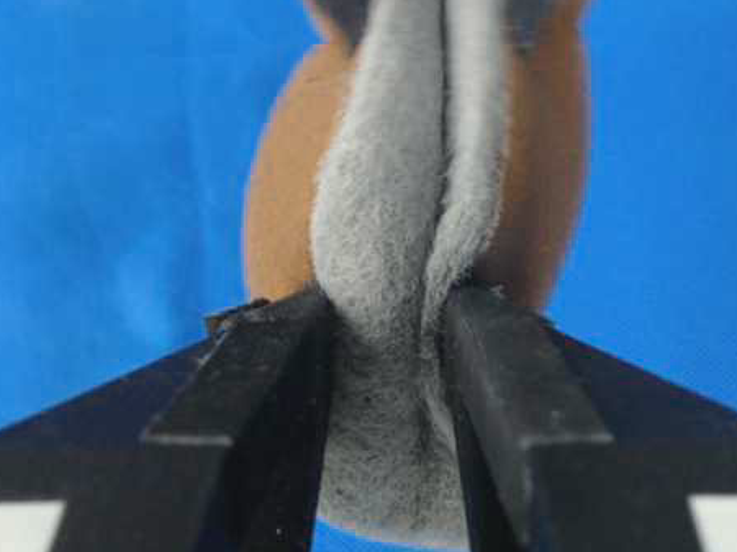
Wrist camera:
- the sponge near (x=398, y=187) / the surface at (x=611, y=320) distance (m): 0.160
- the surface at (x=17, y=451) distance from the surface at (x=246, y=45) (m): 0.269
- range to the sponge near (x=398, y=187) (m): 0.151
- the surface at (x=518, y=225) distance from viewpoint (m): 0.159
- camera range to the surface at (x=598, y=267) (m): 0.301
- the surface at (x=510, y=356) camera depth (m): 0.106
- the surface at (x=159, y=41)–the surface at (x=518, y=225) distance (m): 0.213
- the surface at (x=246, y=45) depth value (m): 0.336
